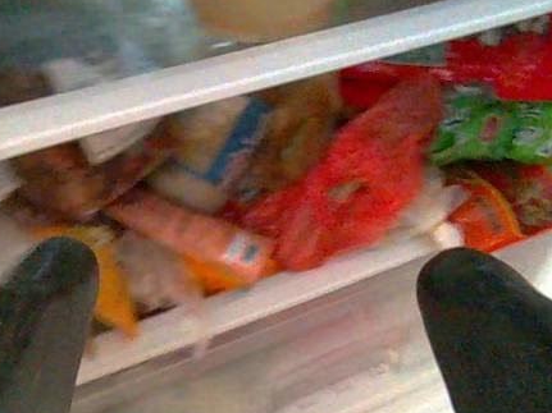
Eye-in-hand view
From where this photo was taken, how far away is the spot at pixel 187,363, in centimetres? Number only.
47.2
As seen in the photo, which lies farther from the camera: the spot at pixel 308,131 or the spot at pixel 515,399?
spot at pixel 308,131
Verify: the spot at pixel 8,347 has smaller depth from the camera than the spot at pixel 415,131. Return a boolean.
true
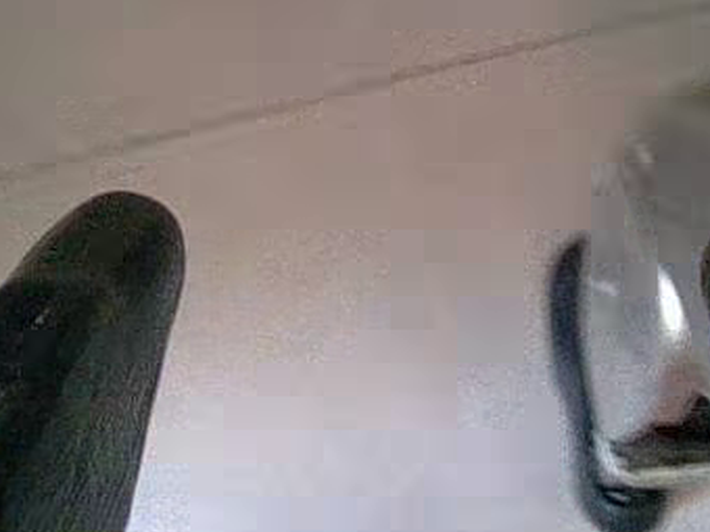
From where this photo was taken, how far away is the spot at pixel 500,491, in centimetres? Number only.
58.1
As seen in the photo, which lies farther from the camera: the spot at pixel 30,432 or the spot at pixel 330,155?
spot at pixel 330,155
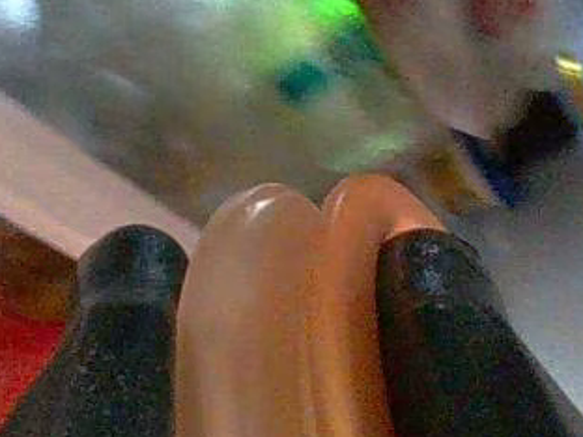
From where this photo was taken, how far away is the spot at pixel 294,204, in centimetres? Number only.
10.6
As seen in the photo, which lies farther from the camera: the spot at pixel 486,75 or the spot at pixel 135,322?
spot at pixel 486,75
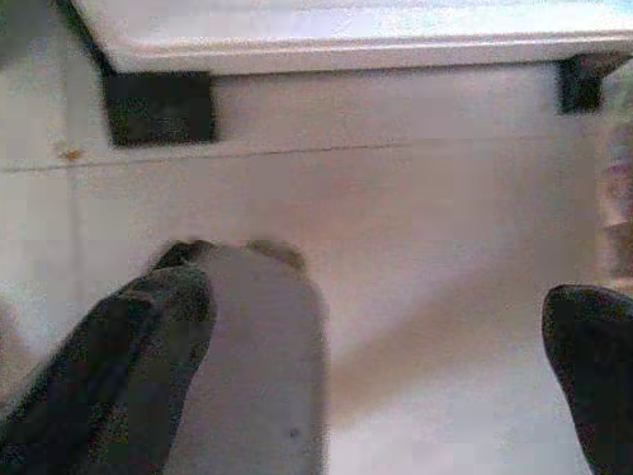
From where this photo was taken, how far away is the spot at pixel 288,226, in centimetres? Number only.
58.7
